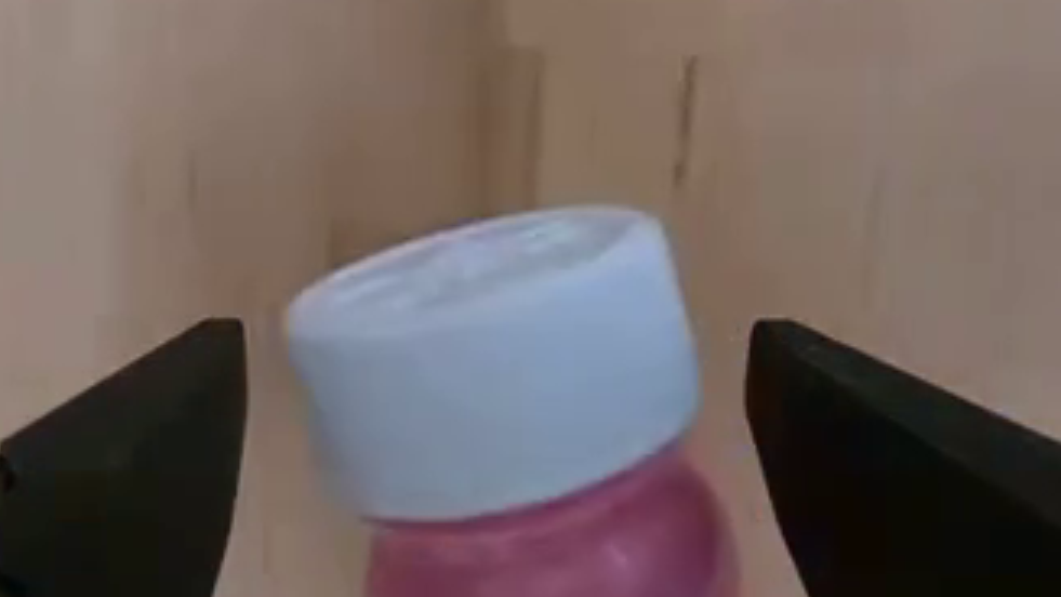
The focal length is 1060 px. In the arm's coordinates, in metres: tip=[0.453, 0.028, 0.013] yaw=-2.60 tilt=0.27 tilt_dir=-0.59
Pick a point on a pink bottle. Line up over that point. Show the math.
Pink bottle: at (536, 449)
Where the gripper would land: (512, 359)
Error right in the image ≈ 0.002 m
Error up in the image ≈ -0.002 m
Image right, in the arm's axes = (cos(yaw), sin(yaw)) = (cos(-2.60), sin(-2.60)) = (-0.857, -0.516)
Image up, in the arm's axes = (-sin(yaw), cos(yaw)) = (0.516, -0.857)
Move = error right × image right + error up × image up = 0.002 × (-0.857, -0.516) + (-0.002) × (0.516, -0.857) = (-0.003, 0.001) m
New position = tip + move = (0.453, 0.028) + (-0.003, 0.001) = (0.450, 0.029) m
Length of the move = √((-0.003)² + 0.001²) = 0.003 m
Lined up before moving (within 0.02 m)? 0.003 < 0.02, so yes
